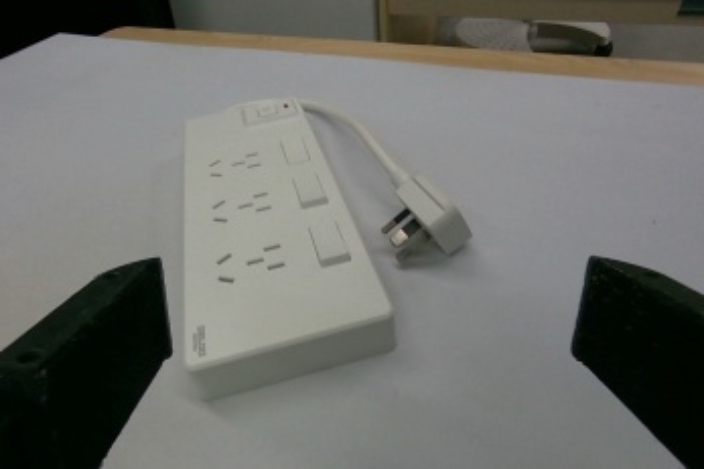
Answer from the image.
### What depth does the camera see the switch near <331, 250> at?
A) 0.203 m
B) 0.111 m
A)

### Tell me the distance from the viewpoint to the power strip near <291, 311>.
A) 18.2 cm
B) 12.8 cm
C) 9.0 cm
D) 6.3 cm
A)

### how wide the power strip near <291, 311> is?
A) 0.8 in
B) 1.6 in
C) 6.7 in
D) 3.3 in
D)

